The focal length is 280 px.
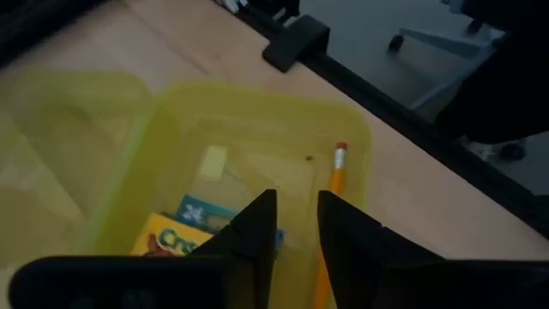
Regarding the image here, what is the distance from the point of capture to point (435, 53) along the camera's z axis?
1162 mm

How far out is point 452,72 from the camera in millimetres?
1103

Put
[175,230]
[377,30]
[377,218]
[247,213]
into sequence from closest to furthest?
1. [247,213]
2. [175,230]
3. [377,218]
4. [377,30]

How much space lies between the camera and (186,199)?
0.580ft

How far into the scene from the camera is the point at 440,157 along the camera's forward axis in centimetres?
19.0

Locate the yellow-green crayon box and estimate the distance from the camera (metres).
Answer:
(176, 236), 0.153 metres

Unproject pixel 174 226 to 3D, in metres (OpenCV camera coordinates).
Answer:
(-0.058, 0.039, 0.157)

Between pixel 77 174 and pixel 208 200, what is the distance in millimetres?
100

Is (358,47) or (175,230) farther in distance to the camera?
(358,47)

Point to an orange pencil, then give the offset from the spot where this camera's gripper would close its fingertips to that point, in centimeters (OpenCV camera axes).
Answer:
(337, 175), offset (3.1, -0.7, 7.9)

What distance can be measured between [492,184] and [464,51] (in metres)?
1.141

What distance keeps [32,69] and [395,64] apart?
3.938 feet

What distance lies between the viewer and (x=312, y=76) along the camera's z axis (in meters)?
0.221

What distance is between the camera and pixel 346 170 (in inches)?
7.52

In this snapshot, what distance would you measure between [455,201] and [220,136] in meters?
0.165

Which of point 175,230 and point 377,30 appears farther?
point 377,30

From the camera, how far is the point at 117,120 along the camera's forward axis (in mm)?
213

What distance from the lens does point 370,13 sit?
4.162ft

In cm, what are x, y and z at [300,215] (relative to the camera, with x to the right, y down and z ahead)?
(1.5, 3.7, 17.8)
